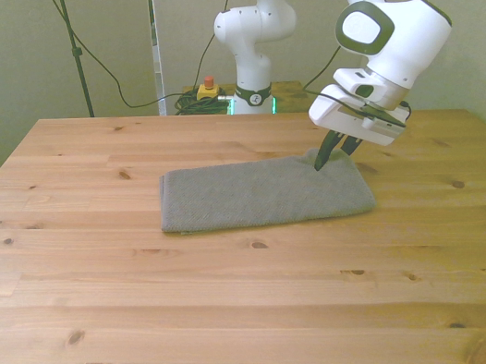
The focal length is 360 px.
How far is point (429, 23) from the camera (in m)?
0.580
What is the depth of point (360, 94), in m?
0.632
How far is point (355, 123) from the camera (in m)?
0.686
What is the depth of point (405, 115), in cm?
70.1
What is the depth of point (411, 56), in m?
0.601
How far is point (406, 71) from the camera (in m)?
0.616
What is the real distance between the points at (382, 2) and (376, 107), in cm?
18.4
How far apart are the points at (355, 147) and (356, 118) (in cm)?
7.8
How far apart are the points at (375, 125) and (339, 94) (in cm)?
12.3
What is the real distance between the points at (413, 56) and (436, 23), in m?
0.057
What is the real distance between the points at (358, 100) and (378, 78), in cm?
4.7
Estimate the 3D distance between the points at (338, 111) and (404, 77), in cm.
11.8
